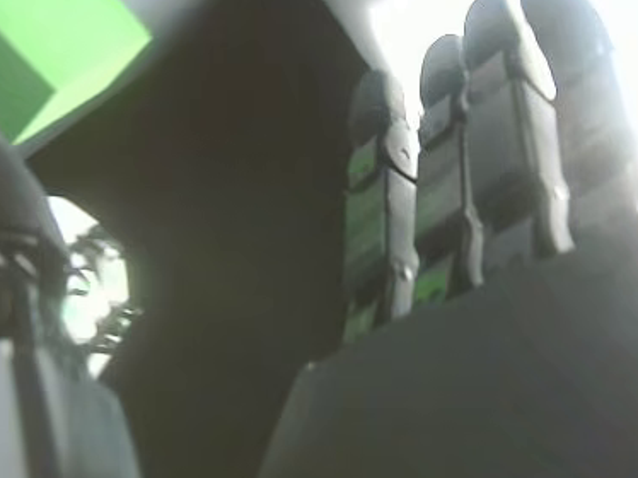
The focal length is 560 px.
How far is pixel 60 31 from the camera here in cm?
26.7

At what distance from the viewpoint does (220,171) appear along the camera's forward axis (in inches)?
25.77

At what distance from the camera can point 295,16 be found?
647 millimetres

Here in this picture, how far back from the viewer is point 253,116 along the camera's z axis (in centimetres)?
65.2

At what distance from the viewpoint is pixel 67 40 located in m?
0.267

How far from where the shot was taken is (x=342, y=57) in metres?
0.632

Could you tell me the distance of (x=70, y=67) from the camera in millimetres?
262
